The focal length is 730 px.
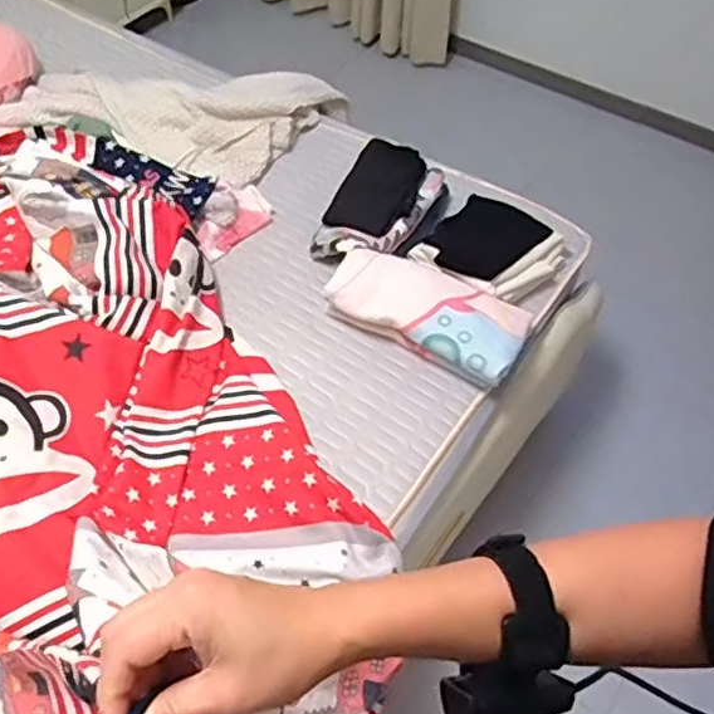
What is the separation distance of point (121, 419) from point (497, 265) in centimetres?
70.0

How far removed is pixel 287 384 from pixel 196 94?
67.4cm

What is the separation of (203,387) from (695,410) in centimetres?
104.2

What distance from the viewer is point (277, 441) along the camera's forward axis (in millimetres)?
1047

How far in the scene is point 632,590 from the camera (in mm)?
381

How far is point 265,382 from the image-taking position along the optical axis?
114.3 cm

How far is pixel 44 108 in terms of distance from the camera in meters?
1.444

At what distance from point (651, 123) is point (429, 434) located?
157.3cm

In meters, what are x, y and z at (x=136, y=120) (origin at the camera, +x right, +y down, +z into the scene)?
(-0.445, -0.477, 1.449)

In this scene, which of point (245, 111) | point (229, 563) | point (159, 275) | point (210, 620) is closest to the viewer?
point (210, 620)

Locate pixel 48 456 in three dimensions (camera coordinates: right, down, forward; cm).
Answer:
(-42.4, 13.7, 98.8)

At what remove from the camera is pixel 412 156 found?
1.300 m

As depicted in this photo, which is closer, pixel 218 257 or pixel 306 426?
pixel 306 426

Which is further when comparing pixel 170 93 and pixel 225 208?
pixel 170 93

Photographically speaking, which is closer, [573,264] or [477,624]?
[477,624]

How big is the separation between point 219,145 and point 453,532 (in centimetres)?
85.6

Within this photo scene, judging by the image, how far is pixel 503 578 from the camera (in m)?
0.389

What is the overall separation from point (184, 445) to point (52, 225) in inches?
18.05

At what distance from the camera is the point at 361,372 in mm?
1186

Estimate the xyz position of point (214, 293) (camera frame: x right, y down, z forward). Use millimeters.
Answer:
(-239, -106, 1211)

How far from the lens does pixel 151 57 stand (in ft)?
5.359

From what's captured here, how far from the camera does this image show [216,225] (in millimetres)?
1328

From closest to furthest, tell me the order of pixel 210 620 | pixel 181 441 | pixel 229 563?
pixel 210 620 < pixel 229 563 < pixel 181 441
